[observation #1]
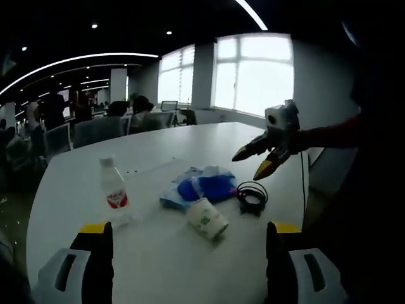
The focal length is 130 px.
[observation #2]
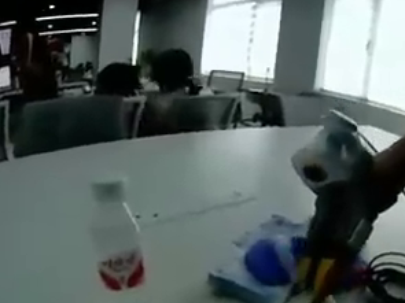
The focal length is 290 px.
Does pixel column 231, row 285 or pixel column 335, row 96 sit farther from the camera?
Pixel column 335, row 96.
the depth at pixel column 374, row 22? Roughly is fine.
Approximately 7 feet.
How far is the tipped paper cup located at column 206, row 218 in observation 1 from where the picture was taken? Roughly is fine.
Approximately 1 foot.
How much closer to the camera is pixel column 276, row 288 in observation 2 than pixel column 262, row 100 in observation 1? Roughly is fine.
6 feet.
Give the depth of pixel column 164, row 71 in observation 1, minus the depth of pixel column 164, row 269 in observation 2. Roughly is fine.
10 feet.
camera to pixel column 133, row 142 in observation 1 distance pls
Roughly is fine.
Approximately 3 feet.
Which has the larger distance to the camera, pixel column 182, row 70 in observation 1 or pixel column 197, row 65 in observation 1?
Pixel column 182, row 70 in observation 1.
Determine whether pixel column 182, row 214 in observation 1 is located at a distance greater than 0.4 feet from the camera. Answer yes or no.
Yes.
